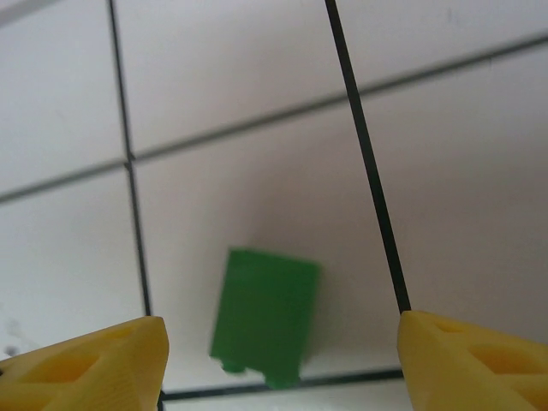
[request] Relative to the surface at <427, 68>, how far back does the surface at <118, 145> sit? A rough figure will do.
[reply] 3 centimeters.
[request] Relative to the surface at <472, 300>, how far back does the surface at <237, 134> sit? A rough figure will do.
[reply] 3 centimeters.
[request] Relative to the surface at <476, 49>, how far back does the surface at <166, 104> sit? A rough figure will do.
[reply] 3 centimeters.
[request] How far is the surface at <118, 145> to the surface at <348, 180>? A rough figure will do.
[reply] 10 centimeters.
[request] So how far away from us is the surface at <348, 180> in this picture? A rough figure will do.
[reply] 12 centimeters.
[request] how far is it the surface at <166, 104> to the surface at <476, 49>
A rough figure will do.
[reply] 12 centimeters.
